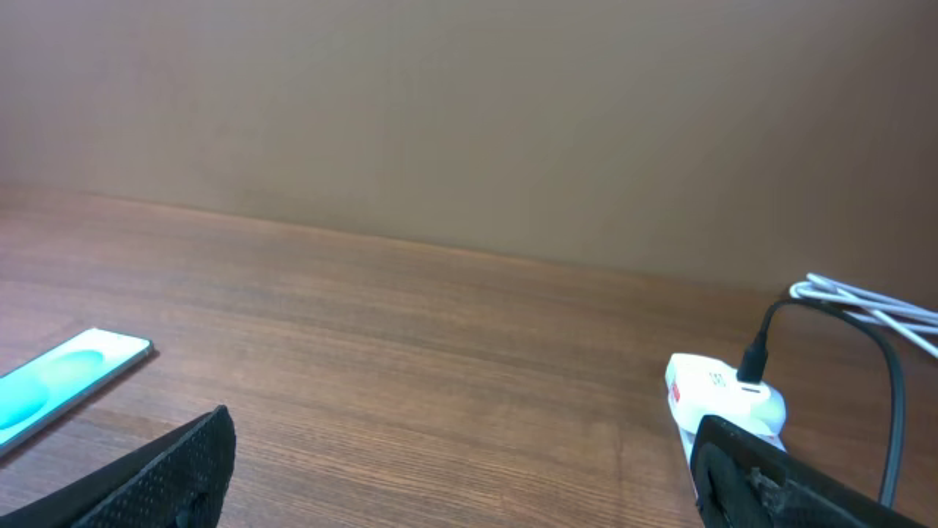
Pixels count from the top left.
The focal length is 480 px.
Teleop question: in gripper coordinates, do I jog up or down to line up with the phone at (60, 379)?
down
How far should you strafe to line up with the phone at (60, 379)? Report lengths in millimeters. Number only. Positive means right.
-302
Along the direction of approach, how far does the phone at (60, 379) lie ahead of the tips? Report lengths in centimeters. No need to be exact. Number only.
21
